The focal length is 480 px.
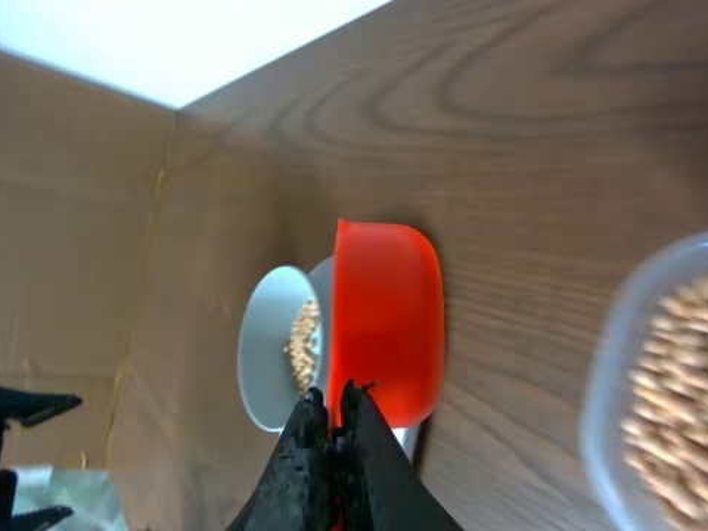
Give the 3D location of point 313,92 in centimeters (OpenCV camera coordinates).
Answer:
(-4.7, -19.9, 54.5)

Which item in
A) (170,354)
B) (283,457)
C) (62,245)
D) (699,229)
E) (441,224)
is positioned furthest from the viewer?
(62,245)

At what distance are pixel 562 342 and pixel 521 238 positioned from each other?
2.69 inches

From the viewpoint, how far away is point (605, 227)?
0.869 feet

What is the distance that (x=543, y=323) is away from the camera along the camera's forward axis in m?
0.28

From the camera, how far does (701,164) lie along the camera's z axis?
0.23 metres

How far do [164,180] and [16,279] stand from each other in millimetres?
350

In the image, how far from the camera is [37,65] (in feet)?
2.84

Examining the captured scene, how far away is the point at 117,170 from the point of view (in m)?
0.97

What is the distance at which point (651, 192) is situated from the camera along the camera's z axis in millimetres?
250

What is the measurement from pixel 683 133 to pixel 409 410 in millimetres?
213

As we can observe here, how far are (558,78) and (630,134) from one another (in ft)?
0.21

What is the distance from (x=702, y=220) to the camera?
231 mm

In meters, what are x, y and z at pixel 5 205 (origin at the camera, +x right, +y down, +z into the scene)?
(-0.669, -0.115, 0.866)

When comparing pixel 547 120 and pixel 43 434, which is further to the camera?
pixel 43 434

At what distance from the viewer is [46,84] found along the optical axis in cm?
87.9

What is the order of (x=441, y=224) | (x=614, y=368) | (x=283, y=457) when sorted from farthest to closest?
(x=441, y=224) > (x=614, y=368) > (x=283, y=457)

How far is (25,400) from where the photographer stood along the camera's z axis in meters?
0.39

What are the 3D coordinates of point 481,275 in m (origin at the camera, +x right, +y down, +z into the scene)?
(0.084, 0.006, 0.323)

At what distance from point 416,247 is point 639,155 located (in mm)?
181

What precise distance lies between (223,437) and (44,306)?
594 mm

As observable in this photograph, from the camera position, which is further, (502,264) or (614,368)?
(502,264)

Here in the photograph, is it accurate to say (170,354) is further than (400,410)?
Yes
